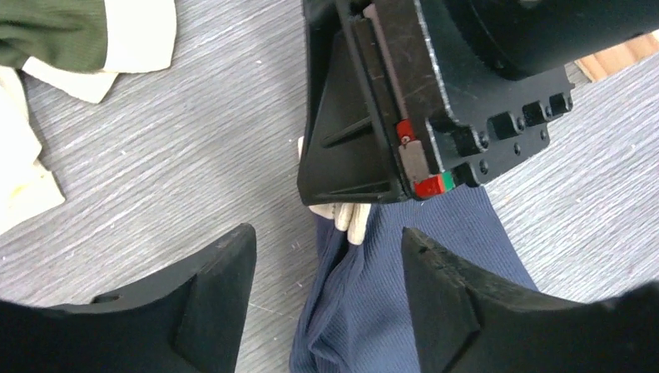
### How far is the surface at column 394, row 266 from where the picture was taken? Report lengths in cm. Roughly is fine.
21 cm

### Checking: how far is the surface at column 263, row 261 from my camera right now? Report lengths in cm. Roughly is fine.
21 cm

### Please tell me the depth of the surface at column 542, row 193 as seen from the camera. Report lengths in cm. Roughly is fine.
23 cm

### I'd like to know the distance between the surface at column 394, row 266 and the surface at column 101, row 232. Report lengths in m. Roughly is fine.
0.17 m

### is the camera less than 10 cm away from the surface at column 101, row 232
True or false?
false

